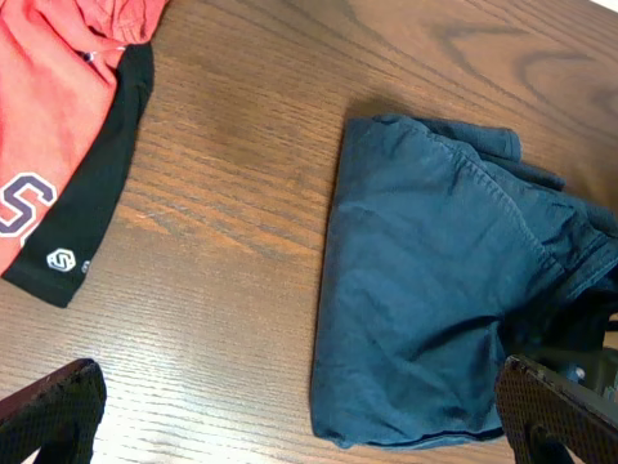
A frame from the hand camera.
Homework: in the wrist camera image, how far above or below the gripper axis is the red shirt located at (x=3, y=65)? Round it.
Up 0.05 m
How far is the black garment located at (x=48, y=270) from my fingertips? Round it.
0.28 m
is the red shirt located at (x=3, y=65) more right than the gripper fingers
No
How far forward must the end effector still travel before its fingertips come level with the blue cloth located at (x=477, y=262)? Round it.
0.27 m
The blue cloth located at (x=477, y=262), left of the hand or right of it?
Right
